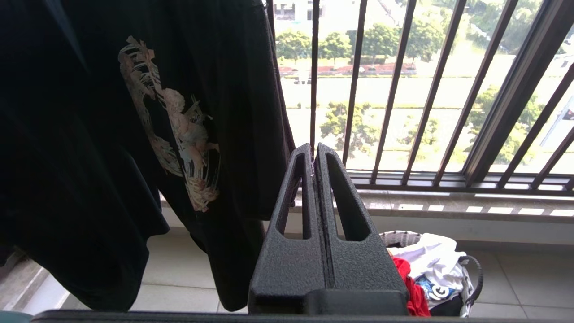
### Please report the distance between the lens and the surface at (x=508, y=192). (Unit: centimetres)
The camera is 113.3 cm from the surface at (x=508, y=192).

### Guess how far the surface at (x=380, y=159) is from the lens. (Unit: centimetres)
I'd say 109.7 cm.

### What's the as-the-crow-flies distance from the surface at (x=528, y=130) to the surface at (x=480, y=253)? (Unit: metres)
Somewhere around 0.568 m.

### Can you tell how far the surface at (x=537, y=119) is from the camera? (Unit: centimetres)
The depth is 95.4 cm.

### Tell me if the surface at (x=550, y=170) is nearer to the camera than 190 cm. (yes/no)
yes

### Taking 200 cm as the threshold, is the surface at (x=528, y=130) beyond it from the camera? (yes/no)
no

